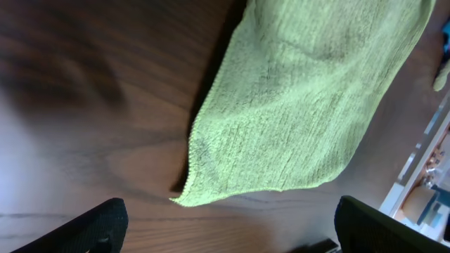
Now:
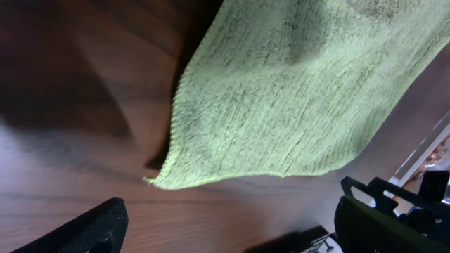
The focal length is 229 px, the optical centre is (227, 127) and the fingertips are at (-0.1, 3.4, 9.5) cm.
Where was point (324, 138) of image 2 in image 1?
[312, 154]
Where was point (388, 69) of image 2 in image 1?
[356, 91]
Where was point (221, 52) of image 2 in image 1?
[219, 104]
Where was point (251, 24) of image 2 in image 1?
[236, 84]
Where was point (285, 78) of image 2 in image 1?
[268, 112]
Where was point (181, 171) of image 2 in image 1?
[197, 190]
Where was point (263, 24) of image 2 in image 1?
[245, 81]
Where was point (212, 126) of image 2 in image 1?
[216, 154]
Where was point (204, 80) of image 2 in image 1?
[209, 123]
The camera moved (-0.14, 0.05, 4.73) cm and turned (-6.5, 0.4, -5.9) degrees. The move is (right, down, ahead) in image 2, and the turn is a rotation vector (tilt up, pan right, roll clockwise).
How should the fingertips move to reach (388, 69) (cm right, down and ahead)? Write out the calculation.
Same point in image 1: (356, 91)
Lens distortion: small
Without the rotation = (356, 91) rotated by (6.5, -0.4, 5.9) degrees = (361, 78)
Disparity in x = 361 - 388 = -27 px
Pixels from centre = 361 - 227 = 134 px
Depth = (focal length × move right - pixels from centre × move ahead) / disparity = (229 × (-0.14) - 134 × 4.73) / (-27) = (-32.06 - 633.82) / (-27) = -665.88 / (-27) = 24.7 cm
Right of the camera ≈ 17.6 cm
Down from the camera ≈ -6.4 cm
Offset = (right, down, depth) - fingertips = (17.6, -6.4, 24.7) - (-0.1, 3.4, 9.5) = (17.7, -9.8, 15.2) cm
Is that point where the fingertips would close? no
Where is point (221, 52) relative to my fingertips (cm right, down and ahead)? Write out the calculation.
Same point in image 1: (219, 104)
Lens distortion: small
Without the rotation = (219, 104) rotated by (6.5, -0.4, 5.9) degrees = (221, 77)
Disparity in y = 77 - 52 = 25 px
Pixels from centre = 77 - 127 = -50 px
Depth = (focal length × move down - pixels from centre × move ahead) / disparity = (229 × 0.05 - (-50) × 4.73) / 25 = (11.45 - (-236.5)) / 25 = 247.95 / 25 = 9.9 cm
Right of the camera = (x - centre x) × depth / focal length = (221 - 227) × 9.9 / 229 = -0.3 cm
Down from the camera = (y - centre y) × depth / focal length = (52 - 127) × 9.9 / 229 = -3.2 cm
Offset = (right, down, depth) - fingertips = (-0.3, -3.2, 9.9) - (-0.1, 3.4, 9.5) = (-0.2, -6.6, 0.4) cm
Is that point where the fingertips would close? no
